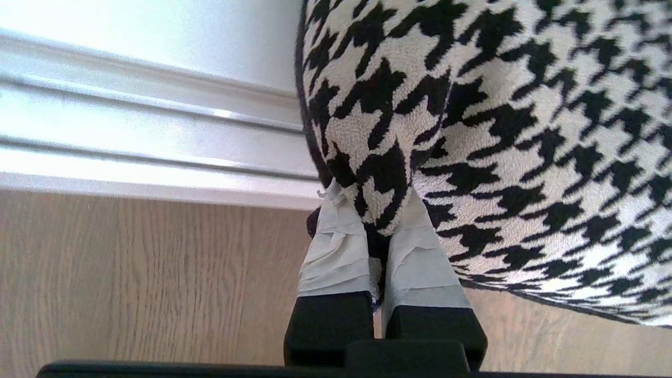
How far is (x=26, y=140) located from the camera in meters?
0.248

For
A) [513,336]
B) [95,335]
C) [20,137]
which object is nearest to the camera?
[20,137]

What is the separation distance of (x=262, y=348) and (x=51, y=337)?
21.0cm

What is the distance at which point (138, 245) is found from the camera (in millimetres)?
346

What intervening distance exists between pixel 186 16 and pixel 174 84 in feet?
0.177

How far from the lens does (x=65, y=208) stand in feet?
1.034

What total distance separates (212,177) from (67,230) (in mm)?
150

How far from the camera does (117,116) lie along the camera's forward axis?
10.58 inches

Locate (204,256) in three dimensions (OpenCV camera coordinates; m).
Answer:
(-0.143, 0.069, 0.374)

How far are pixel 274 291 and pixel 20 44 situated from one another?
1.040 feet

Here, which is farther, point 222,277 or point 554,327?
point 554,327

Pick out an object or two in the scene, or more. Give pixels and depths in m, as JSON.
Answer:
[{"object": "ridged silver-white floor track", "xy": [157, 132], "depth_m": 0.283}]

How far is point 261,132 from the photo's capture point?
316 millimetres

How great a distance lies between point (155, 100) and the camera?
0.911 feet

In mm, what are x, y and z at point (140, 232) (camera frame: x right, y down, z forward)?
(-196, 40, 345)

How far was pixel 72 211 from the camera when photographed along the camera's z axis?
31.8 cm

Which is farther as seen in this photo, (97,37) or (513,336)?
(513,336)

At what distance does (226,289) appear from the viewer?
38.9cm
